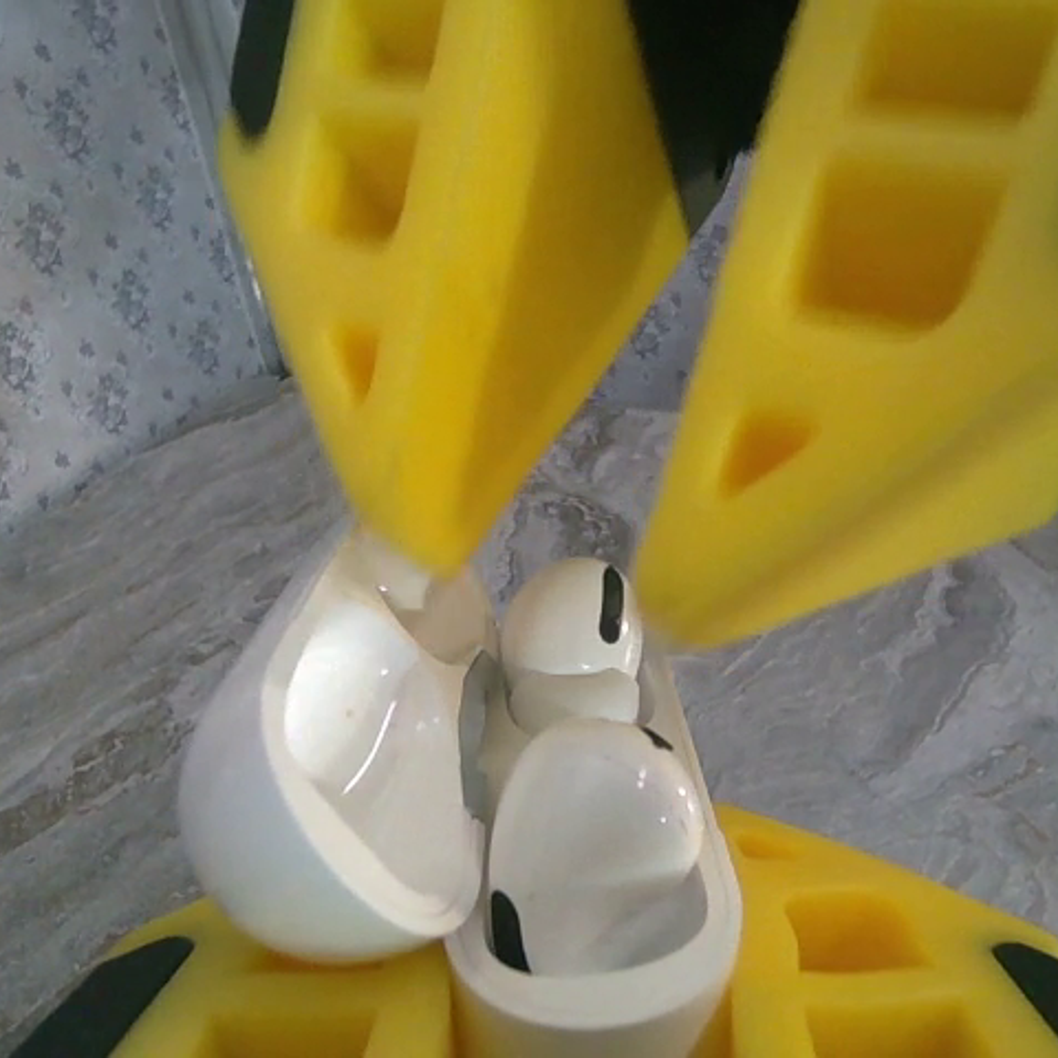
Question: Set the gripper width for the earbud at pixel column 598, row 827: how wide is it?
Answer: Approx. 15 mm

